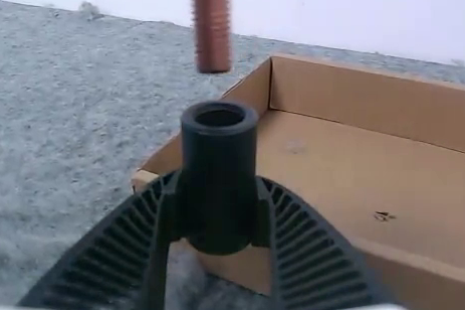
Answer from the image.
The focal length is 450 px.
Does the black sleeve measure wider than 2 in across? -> no
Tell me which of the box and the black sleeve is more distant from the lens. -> box
